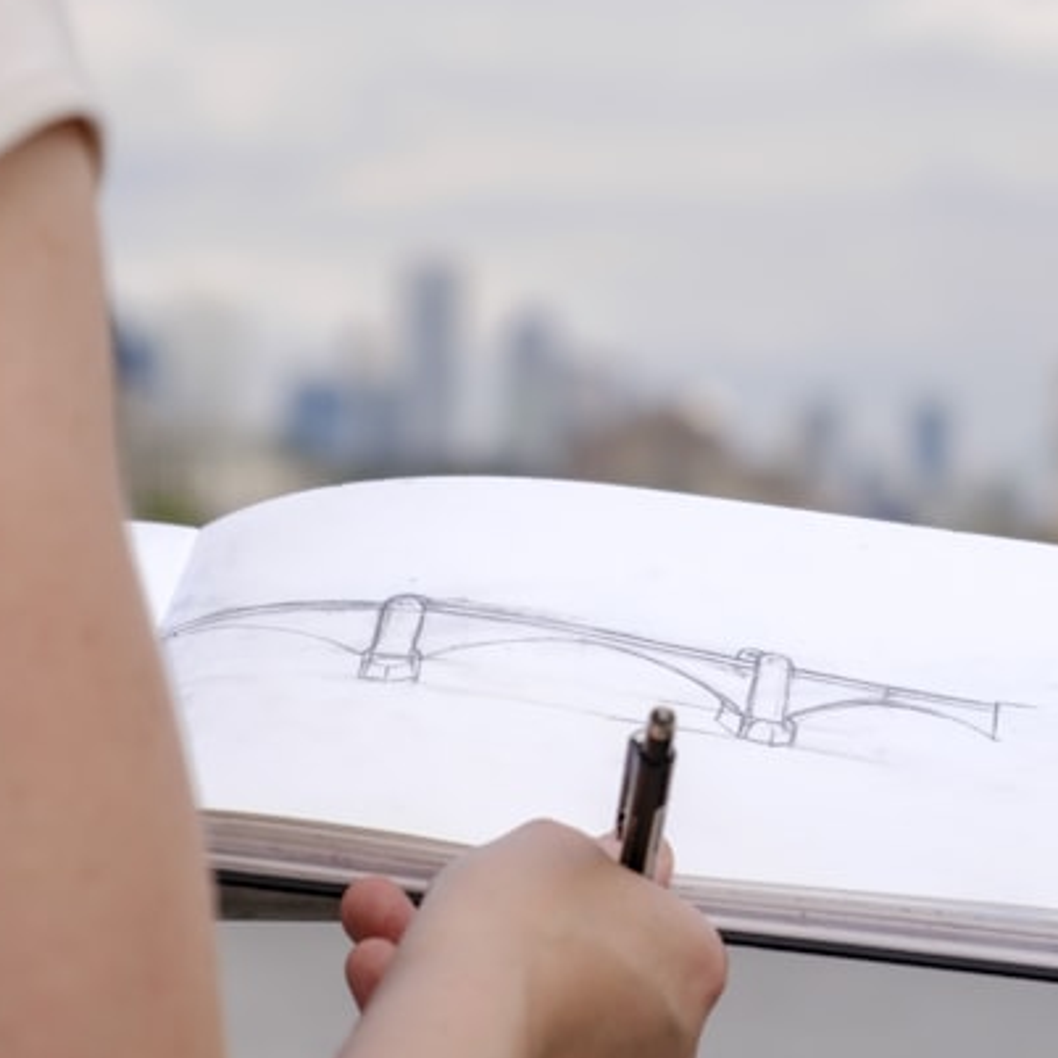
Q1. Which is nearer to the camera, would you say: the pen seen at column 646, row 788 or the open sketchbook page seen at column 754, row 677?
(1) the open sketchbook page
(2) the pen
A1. (2)

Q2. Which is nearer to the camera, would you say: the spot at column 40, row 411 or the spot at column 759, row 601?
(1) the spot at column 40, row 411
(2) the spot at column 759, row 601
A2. (1)

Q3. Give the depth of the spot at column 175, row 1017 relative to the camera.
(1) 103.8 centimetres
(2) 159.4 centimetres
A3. (1)

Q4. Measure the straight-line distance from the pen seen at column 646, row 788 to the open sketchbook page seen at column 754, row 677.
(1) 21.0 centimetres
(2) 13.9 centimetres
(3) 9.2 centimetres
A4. (1)

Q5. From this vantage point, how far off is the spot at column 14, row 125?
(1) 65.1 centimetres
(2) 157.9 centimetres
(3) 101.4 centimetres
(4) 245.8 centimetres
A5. (3)

